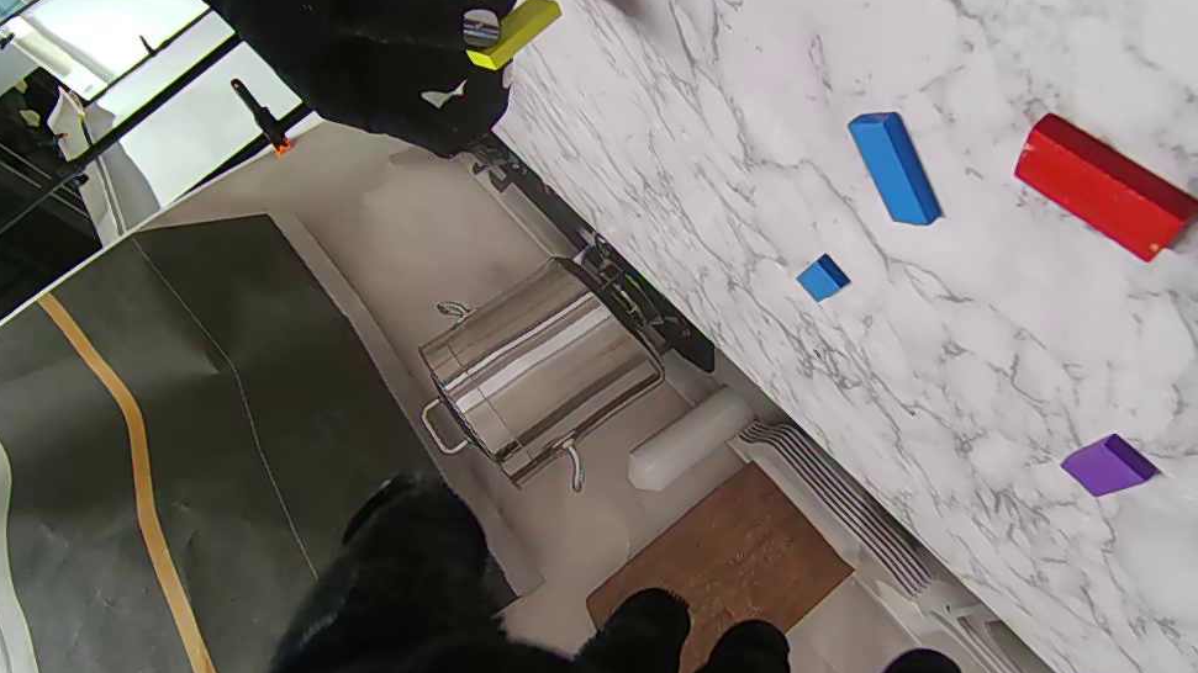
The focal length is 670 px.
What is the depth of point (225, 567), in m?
0.769
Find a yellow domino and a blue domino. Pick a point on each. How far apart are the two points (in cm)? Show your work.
Yellow domino: at (537, 11), depth ~ 30.3 cm
Blue domino: at (877, 128), depth ~ 22.9 cm
Gap across the image ~ 15.5 cm
Depth gap = 30.3 - 22.9 = 7.4 cm
Straight-line distance = sqrt(gap across the image**2 + depth gap**2) = sqrt(15.5**2 + 7.4**2) = 17.2 cm
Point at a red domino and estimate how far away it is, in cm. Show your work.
Pixel: (1075, 169)
Edges: (1026, 141), (1178, 235)
Size in the image = sqrt((1178 - 1026)**2 + (235 - 141)**2) = 179 px
Physical size ~ 4.3 cm
Depth = focal length * physical size / size in the image = 670 * 4.3 / 179 = 16.1 cm
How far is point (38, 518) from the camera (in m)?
0.813
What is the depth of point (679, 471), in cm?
77.5
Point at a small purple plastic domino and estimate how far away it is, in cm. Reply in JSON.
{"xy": [1107, 465], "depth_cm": 26.4}
